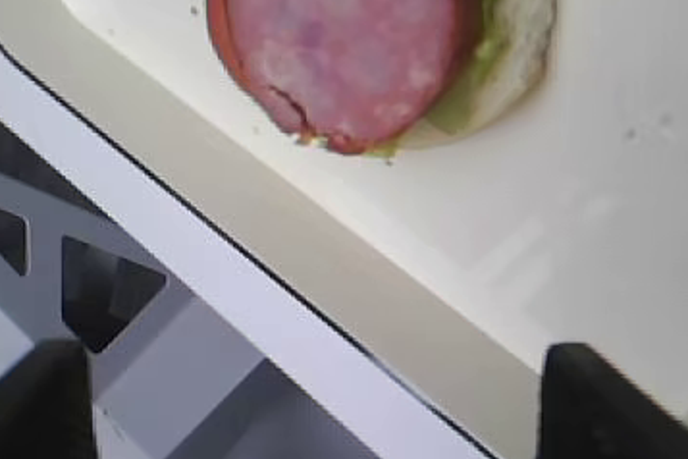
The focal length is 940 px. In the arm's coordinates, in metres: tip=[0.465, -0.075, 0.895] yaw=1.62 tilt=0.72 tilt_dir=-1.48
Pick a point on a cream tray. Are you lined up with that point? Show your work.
Cream tray: at (621, 186)
Where the gripper would land if lowered straight down: (671, 150)
Gap right in the image ≈ -0.010 m
Gap up in the image ≈ -0.012 m
Image right, in the arm's axes = (cos(yaw), sin(yaw)) = (cos(1.62), sin(1.62)) = (-0.049, 0.999)
Image up, in the arm's axes = (-sin(yaw), cos(yaw)) = (-0.999, -0.049)
Move = gap right * image right + gap up * image up = -0.010 * (-0.049, 0.999) + (-0.012) * (-0.999, -0.049) = (0.012, -0.009) m
Target = tip + move = (0.465, -0.075) + (0.012, -0.009) = (0.477, -0.084) m
Distance to move = sqrt(0.012^2 + (-0.009)^2) = 0.015 m
Lined up (within 0.02 m)? 0.015 < 0.02, so yes
